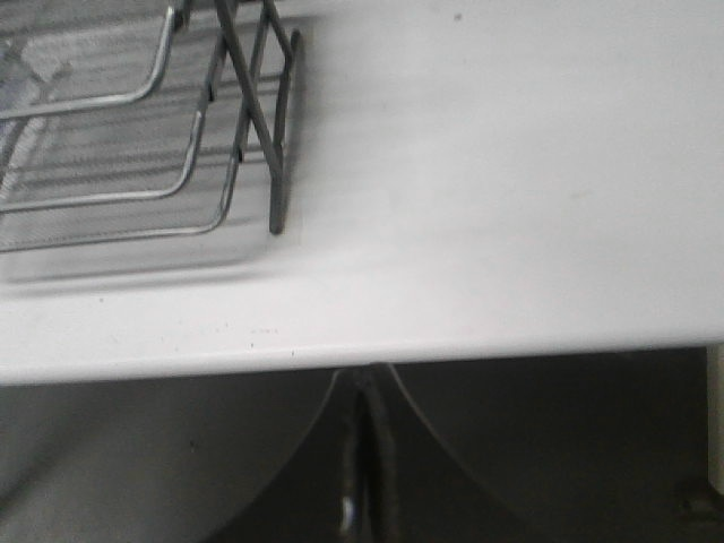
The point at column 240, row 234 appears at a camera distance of 46.8 centimetres.
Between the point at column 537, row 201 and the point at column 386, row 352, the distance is 17.0 centimetres.
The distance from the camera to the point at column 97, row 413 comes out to 119.5 centimetres.
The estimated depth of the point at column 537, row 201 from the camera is 43.6 centimetres.
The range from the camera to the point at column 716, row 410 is 79.4 centimetres.
